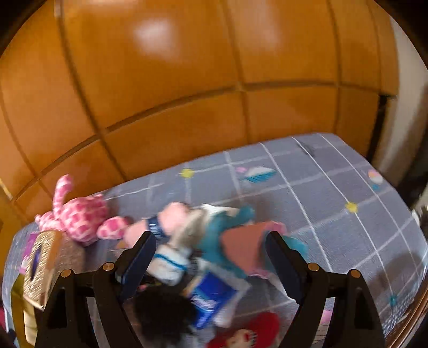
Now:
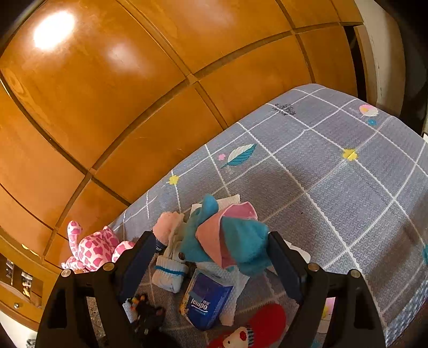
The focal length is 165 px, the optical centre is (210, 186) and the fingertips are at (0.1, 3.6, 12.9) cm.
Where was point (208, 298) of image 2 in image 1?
[216, 298]
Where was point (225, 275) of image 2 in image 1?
[232, 279]
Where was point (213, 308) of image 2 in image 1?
[216, 308]
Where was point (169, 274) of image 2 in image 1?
[172, 266]
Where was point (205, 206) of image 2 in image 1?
[240, 215]
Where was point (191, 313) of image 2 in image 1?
[191, 310]
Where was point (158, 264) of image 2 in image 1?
[161, 253]
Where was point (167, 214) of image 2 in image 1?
[179, 204]
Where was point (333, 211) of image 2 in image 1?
[329, 247]
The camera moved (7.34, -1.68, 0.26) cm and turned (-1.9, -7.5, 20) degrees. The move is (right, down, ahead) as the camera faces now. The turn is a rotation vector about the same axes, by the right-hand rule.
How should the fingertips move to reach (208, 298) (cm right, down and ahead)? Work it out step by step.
Same point in image 1: (216, 298)
Lens distortion: too large to triangulate
Depth ≈ 16.1 cm
Right of the camera ≈ -0.2 cm
Down from the camera ≈ 13.1 cm
Offset = (right, down, depth) − fingertips = (-0.2, 13.1, 16.1) − (0.1, 3.6, 12.9) = (-0.3, 9.5, 3.2) cm
Would the fingertips close on that exact spot? no
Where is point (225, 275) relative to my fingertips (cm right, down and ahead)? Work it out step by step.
Same point in image 1: (232, 279)
Lens distortion: too large to triangulate
Depth ≈ 19.1 cm
Right of the camera ≈ 1.9 cm
Down from the camera ≈ 11.4 cm
Offset = (right, down, depth) − fingertips = (1.9, 11.4, 19.1) − (0.1, 3.6, 12.9) = (1.8, 7.8, 6.2) cm
Would the fingertips close on that exact spot? no
